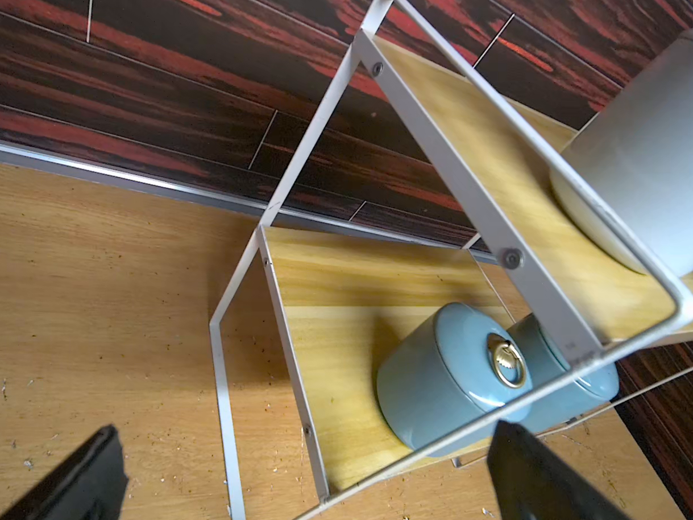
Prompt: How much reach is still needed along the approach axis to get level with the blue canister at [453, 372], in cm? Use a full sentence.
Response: The remaining forward travel before the fingers are even with the blue canister at [453, 372] is 10.3 cm.

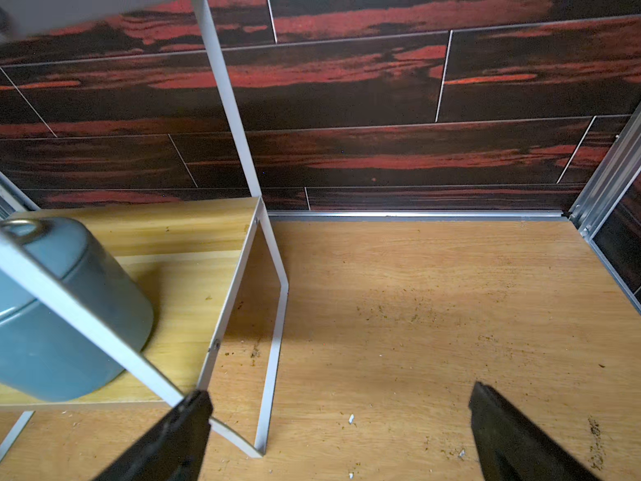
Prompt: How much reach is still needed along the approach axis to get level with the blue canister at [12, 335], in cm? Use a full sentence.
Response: The remaining forward travel before the fingers are even with the blue canister at [12, 335] is 3.3 cm.

